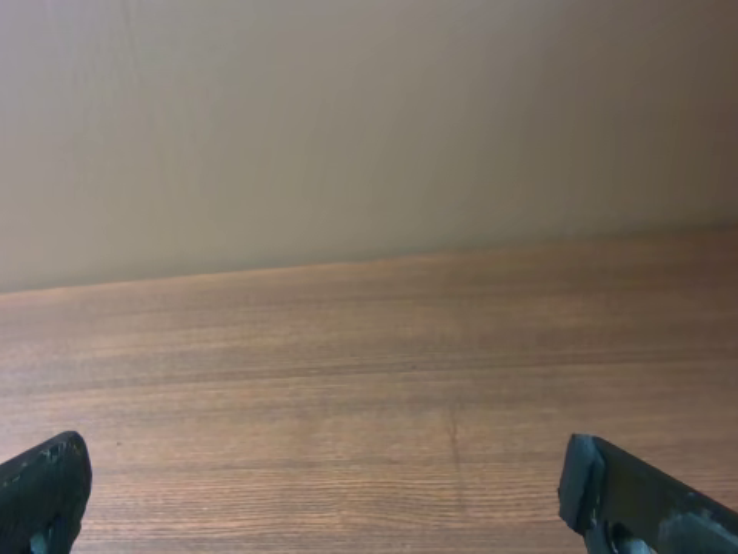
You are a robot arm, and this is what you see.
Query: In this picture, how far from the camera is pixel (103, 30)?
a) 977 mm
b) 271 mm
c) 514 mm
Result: c
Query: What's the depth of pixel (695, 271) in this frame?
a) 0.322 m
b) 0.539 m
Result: b
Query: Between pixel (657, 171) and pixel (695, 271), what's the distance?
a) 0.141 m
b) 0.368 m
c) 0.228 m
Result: a
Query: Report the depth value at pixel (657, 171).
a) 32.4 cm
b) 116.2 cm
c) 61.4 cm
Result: c
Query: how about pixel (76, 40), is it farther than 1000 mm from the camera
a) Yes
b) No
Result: b
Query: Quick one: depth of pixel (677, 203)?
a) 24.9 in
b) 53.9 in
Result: a
